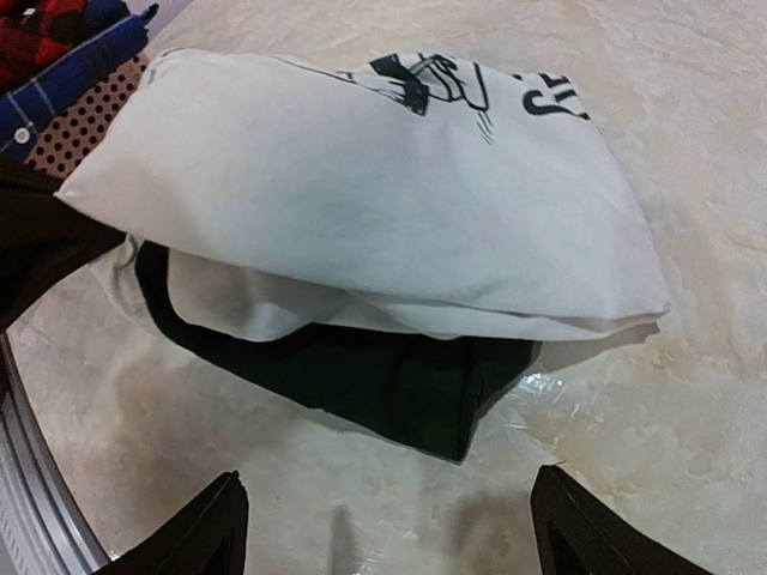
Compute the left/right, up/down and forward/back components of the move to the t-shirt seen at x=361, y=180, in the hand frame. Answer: Left 0.9cm, up 6.4cm, forward 6.9cm.
